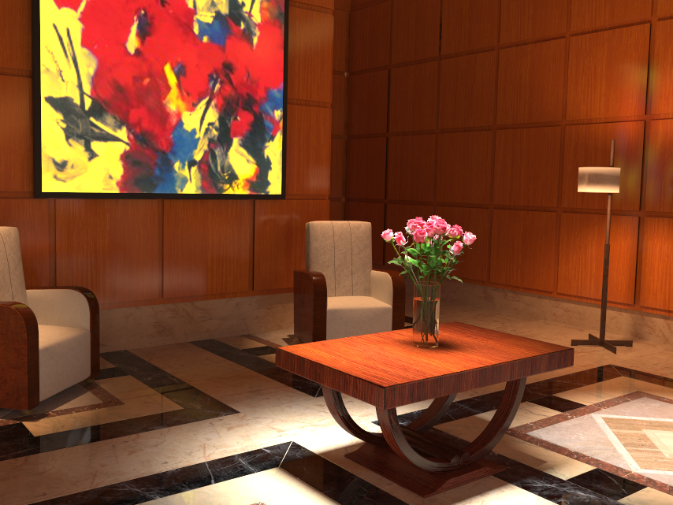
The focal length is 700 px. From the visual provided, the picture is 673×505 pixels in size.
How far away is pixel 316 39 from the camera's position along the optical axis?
5921 mm

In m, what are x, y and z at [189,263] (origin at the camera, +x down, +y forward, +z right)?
(0.09, 5.38, -1.14)

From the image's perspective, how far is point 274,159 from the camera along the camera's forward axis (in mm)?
5700

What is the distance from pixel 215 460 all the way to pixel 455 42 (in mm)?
5665

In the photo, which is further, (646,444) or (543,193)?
(543,193)

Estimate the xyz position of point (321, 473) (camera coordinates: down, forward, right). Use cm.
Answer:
(97, 306, -6)

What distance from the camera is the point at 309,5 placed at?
5868mm

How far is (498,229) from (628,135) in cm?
161

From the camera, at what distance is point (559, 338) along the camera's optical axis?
236 inches

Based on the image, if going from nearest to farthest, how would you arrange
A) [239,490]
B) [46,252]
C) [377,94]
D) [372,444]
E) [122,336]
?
[239,490], [372,444], [46,252], [122,336], [377,94]

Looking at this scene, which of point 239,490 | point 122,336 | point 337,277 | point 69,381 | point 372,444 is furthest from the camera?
point 337,277

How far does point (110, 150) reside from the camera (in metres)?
4.86

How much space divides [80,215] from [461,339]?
9.46ft

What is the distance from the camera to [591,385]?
4.58 meters

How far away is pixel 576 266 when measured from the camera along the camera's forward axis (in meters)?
6.47

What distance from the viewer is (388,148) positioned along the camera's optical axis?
8.38 meters

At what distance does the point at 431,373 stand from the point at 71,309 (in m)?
2.46

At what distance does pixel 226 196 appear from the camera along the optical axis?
5450mm

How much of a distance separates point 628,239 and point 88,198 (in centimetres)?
442

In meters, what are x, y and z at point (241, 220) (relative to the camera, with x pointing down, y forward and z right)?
(-0.26, 5.63, -0.77)

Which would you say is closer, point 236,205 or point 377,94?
point 236,205

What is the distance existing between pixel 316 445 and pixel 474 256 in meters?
4.39

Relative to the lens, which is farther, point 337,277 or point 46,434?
point 337,277
